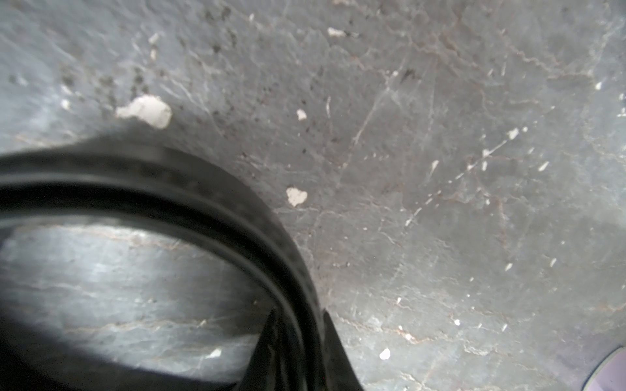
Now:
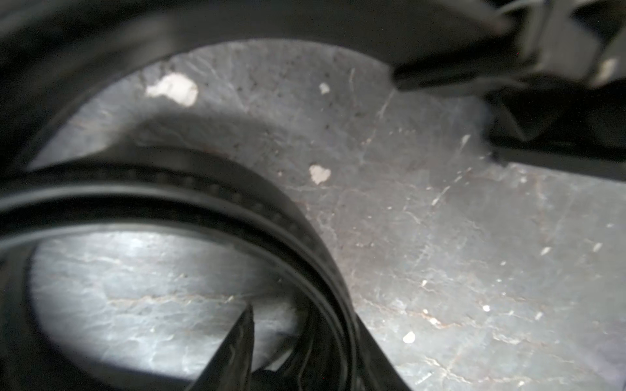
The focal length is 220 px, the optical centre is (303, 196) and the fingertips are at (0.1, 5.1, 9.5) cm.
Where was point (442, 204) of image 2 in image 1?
[415, 225]
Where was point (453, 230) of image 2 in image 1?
[425, 249]
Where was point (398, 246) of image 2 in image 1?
[374, 265]
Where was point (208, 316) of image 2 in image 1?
[178, 342]
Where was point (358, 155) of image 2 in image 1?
[335, 178]
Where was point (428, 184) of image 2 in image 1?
[401, 206]
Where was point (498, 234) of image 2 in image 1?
[466, 252]
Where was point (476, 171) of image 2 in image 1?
[445, 194]
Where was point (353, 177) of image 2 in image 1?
[330, 199]
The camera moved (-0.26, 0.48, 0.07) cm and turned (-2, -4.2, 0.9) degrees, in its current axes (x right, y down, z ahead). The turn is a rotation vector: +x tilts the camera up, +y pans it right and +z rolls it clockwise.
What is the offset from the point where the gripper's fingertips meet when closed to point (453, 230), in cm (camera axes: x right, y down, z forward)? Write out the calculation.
In image 1: (425, 249)
Lens distortion: small, but non-square pixels can throw off triangulation
Depth by eye ~ 10.7 cm
Right of the camera = (x - centre x) * depth / focal length = (453 - 303) * 10.7 / 220 = 7.3 cm
Down from the camera = (y - centre y) * depth / focal length = (230 - 196) * 10.7 / 220 = 1.7 cm
From the fingertips = (right, down, depth) - fingertips = (7.3, 1.7, 10.7) - (0.1, 5.1, 9.5) = (7.2, -3.4, 1.2) cm
Is that point where the fingertips would close? no
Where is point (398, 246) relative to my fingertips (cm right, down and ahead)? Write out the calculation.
In image 1: (374, 265)
Lens distortion: small, but non-square pixels can throw off triangulation
Depth by eye ~ 10.2 cm
Right of the camera = (x - centre x) * depth / focal length = (398 - 303) * 10.2 / 220 = 4.4 cm
Down from the camera = (y - centre y) * depth / focal length = (246 - 196) * 10.2 / 220 = 2.3 cm
From the fingertips = (right, down, depth) - fingertips = (4.4, 2.3, 10.2) - (0.1, 5.1, 9.5) = (4.3, -2.8, 0.7) cm
Is that point where the fingertips would close? no
